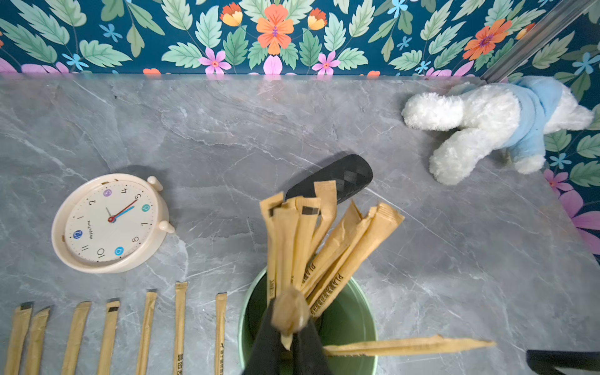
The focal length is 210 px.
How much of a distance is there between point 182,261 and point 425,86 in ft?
2.064

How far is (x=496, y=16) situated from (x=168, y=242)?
0.758m

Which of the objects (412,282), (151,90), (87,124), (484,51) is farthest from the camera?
(484,51)

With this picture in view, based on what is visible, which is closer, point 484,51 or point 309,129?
point 309,129

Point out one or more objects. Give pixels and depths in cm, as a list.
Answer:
- storage container [357, 321]: 17.6 cm

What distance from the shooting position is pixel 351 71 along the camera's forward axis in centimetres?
50.7

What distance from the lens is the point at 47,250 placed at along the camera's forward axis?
0.283 m

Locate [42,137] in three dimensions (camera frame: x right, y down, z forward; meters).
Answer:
(-0.404, -0.079, 0.342)

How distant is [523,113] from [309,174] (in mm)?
393

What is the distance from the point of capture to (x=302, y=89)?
454mm

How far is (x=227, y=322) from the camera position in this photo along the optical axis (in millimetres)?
279

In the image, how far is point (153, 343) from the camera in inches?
10.26

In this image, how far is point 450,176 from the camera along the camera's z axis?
388 mm

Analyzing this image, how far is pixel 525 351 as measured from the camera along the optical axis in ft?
1.038

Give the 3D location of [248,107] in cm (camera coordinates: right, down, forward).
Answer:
(-8.2, -14.9, 41.8)

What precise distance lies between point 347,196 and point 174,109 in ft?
1.148

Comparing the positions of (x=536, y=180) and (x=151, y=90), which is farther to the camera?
(x=536, y=180)

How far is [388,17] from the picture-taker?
416mm
